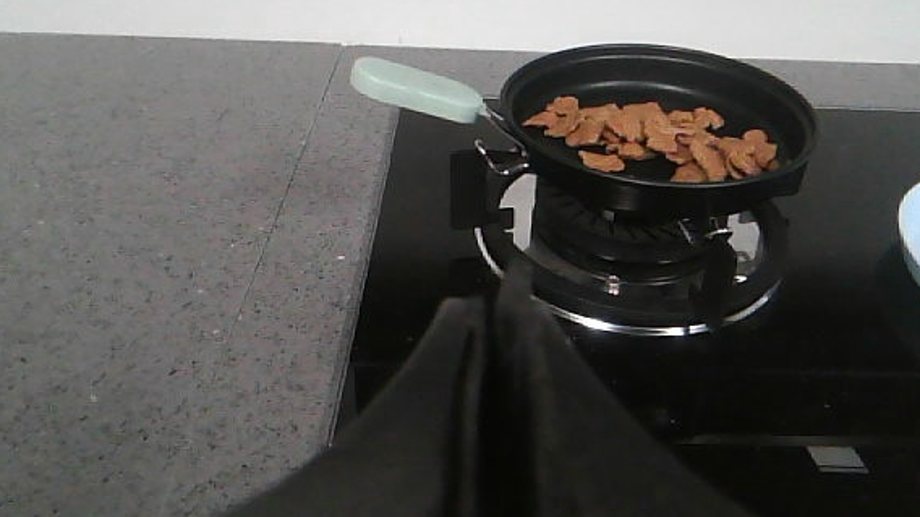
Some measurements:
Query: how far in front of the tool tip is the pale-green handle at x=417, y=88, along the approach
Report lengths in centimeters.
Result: 27 centimetres.
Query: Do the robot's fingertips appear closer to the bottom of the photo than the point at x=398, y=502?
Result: No.
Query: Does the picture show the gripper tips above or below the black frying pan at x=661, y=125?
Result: Below.
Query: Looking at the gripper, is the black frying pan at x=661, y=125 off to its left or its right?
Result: Right.
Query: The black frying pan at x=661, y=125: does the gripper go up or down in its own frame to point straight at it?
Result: Down.
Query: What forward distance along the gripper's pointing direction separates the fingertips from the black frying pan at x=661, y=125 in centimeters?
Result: 31 centimetres.
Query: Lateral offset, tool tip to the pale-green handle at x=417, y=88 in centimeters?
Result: Left: 4 centimetres.
